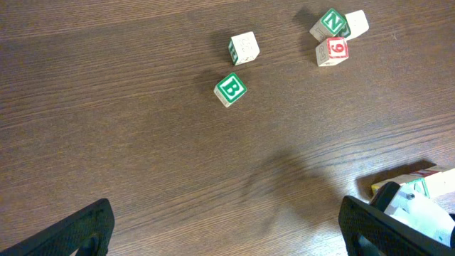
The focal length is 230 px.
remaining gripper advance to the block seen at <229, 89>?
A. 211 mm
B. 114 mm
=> A. 211 mm
